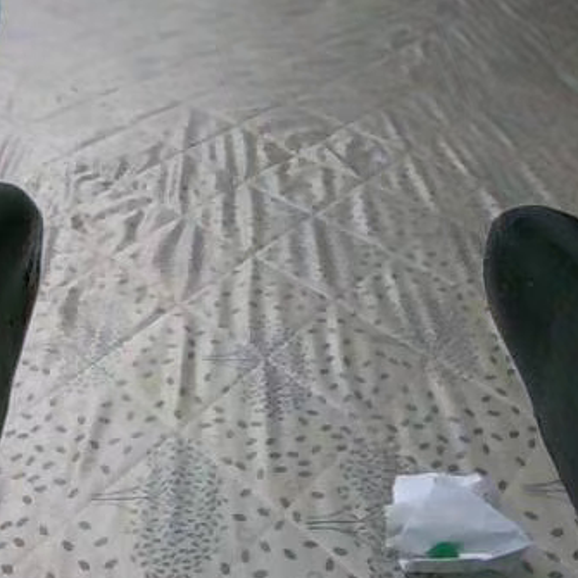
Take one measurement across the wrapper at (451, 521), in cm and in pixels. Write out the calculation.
Physical size ≈ 7.4 cm
Opposite edges: (385, 525), (511, 519)
Apparent size = √((511 − 385)² + (525 − 519)²) = 126 px
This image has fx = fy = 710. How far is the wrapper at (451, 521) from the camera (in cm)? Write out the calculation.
Distance = focal length × physical size / apparent size = 710 × 7.4 / 126 = 41.7 cm
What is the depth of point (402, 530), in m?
0.43
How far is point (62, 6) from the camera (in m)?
1.20
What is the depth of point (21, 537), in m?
0.44
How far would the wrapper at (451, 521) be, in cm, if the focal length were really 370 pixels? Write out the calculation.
Distance = focal length × physical size / apparent size = 370 × 7.4 / 126 = 21.7 cm
